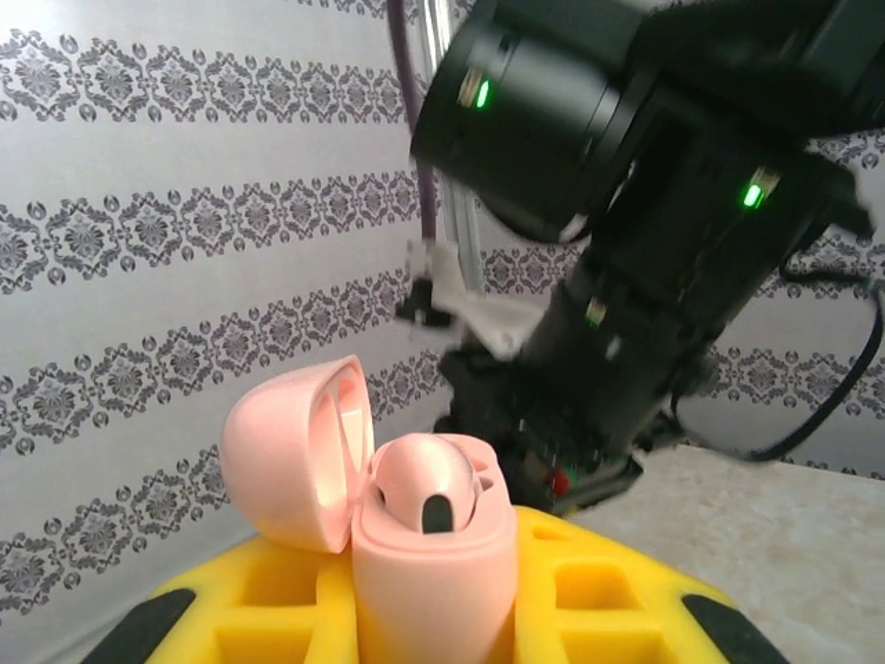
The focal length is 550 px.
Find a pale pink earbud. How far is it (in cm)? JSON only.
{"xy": [429, 487], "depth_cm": 6.5}
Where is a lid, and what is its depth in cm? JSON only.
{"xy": [296, 450], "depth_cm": 6.4}
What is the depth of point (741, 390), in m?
0.667
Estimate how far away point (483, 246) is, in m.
0.856
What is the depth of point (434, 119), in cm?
16.4
